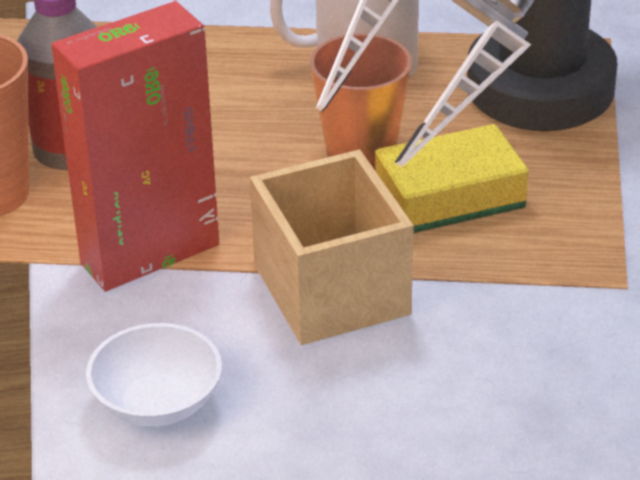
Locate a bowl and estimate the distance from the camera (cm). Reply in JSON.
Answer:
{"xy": [154, 373], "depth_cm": 117.4}

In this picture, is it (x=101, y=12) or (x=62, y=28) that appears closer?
(x=62, y=28)

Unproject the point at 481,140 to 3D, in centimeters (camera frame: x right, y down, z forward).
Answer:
(11.8, -7.3, 131.2)

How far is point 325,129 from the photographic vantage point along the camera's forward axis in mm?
1333

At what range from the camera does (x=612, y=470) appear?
1.105m

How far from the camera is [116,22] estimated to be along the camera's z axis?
116.7 centimetres

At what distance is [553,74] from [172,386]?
40.9 centimetres

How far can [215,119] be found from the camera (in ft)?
4.596

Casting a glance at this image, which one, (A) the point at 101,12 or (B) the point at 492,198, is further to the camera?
(A) the point at 101,12

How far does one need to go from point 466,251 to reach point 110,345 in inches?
10.57

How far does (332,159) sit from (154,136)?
0.124 meters

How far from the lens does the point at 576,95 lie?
4.465ft

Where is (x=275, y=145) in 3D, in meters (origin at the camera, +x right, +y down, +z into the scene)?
(-0.034, -0.072, 1.373)

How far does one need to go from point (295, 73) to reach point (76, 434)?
42.5 cm

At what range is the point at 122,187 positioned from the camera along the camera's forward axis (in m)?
1.199

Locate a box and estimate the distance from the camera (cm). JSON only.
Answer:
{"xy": [138, 143], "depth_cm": 118.6}

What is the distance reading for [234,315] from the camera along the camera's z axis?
122.4 cm

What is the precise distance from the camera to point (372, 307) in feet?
3.937

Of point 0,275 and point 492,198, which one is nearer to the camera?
point 492,198
